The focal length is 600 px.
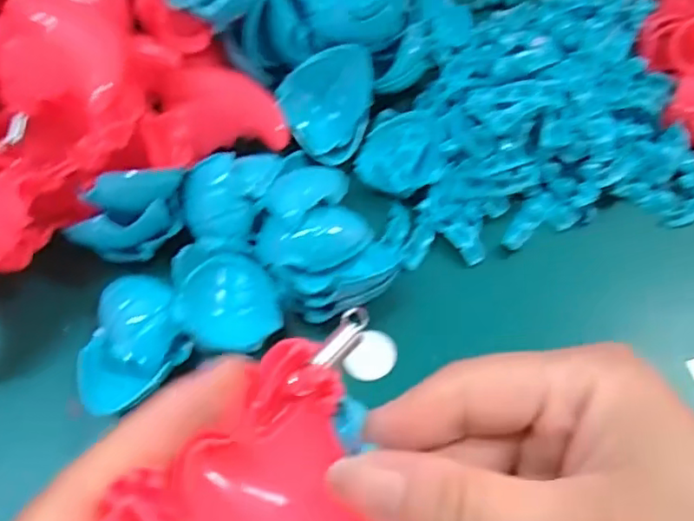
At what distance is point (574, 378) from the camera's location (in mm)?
151

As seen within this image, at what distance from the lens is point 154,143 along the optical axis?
245 mm

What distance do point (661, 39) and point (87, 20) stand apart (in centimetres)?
25.6

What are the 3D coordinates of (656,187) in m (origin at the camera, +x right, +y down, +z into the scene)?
(0.142, -0.034, 0.277)

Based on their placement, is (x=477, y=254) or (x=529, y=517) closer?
(x=529, y=517)

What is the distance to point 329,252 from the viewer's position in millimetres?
248

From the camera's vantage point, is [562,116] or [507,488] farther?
[562,116]

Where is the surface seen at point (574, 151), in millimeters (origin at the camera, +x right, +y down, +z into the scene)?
(100, -48, 264)

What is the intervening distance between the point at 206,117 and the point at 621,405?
195mm

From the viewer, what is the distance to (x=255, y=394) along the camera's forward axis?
0.518 ft

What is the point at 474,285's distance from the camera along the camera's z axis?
284mm

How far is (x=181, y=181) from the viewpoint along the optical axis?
0.826 ft

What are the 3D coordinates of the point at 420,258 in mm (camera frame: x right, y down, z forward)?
(32, -1, 264)

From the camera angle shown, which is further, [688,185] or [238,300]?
[688,185]

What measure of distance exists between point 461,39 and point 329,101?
0.077m

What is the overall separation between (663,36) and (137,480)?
297 millimetres

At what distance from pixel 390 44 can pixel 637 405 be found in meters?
0.205

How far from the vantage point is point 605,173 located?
26.8 centimetres

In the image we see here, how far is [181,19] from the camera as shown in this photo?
9.97 inches

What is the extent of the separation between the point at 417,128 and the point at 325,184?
0.062 meters

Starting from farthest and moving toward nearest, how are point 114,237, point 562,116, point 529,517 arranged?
point 562,116 → point 114,237 → point 529,517

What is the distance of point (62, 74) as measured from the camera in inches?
8.68

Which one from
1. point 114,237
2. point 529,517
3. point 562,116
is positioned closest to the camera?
point 529,517
